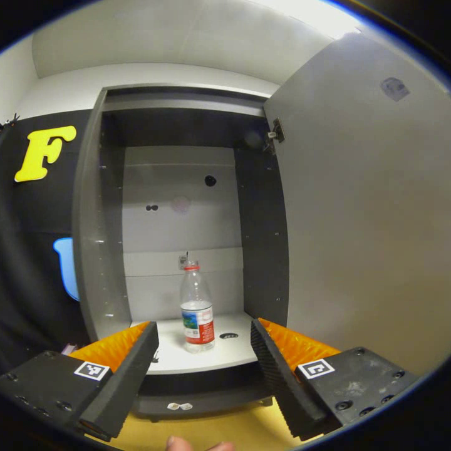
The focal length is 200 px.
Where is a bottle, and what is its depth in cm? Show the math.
Position in the image: (196, 298)
Opposite edges: (181, 308), (212, 304)
Apparent size = √((212 − 181)² + (308 − 304)²) = 31 px
Physical size ≈ 5.8 cm
Depth = focal length × physical size ÷ apparent size = 200 × 5.8 ÷ 31 = 37.4 cm
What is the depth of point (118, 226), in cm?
49.6
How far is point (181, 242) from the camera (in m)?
0.57
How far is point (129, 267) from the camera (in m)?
0.53
